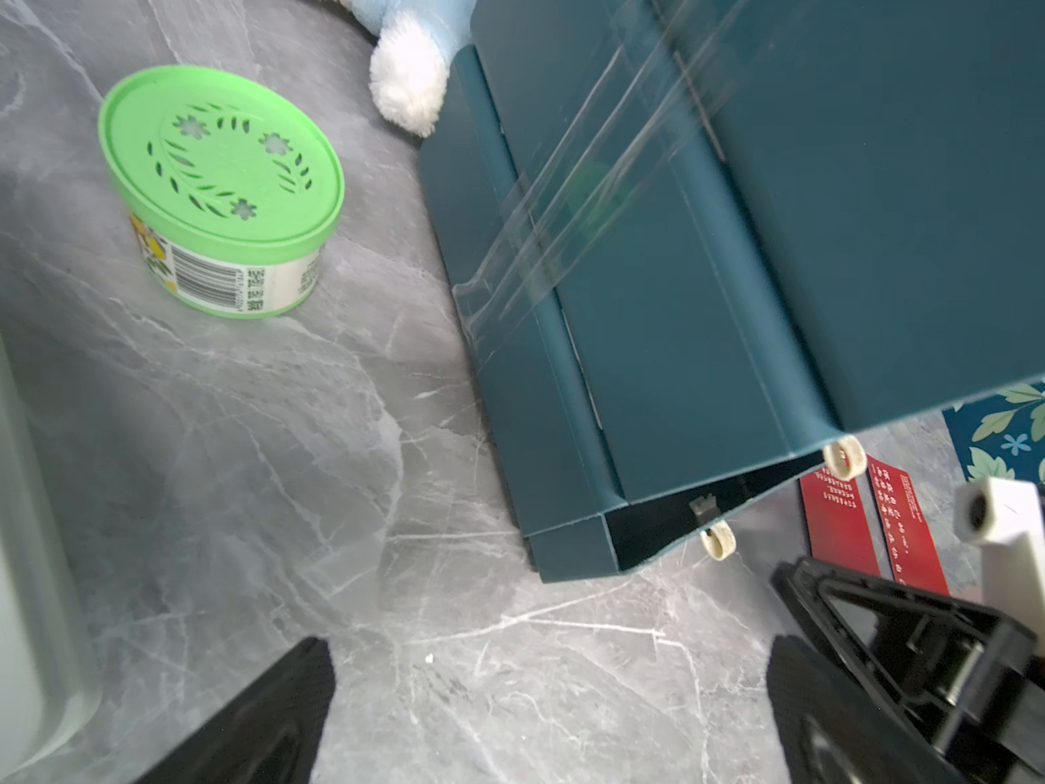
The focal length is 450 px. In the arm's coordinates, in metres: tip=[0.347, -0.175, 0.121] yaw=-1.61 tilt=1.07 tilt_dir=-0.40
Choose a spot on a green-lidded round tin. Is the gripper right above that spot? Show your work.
Green-lidded round tin: at (223, 166)
Spot straight below the gripper: (404, 661)
Offset right in the image ≈ -0.100 m
Offset up in the image ≈ 0.138 m
Image right, in the arm's axes = (cos(yaw), sin(yaw)) = (cos(-1.61), sin(-1.61)) = (-0.039, -0.999)
Image up, in the arm's axes = (-sin(yaw), cos(yaw)) = (0.999, -0.039)
Move = offset right * image right + offset up * image up = -0.100 * (-0.039, -0.999) + 0.138 * (0.999, -0.039) = (0.142, 0.095) m
Target = tip + move = (0.347, -0.175) + (0.142, 0.095) = (0.489, -0.080) m
Length of the move = sqrt(0.142^2 + 0.095^2) = 0.171 m
Lined up (within 0.02 m)? 0.171 >= 0.02, so no
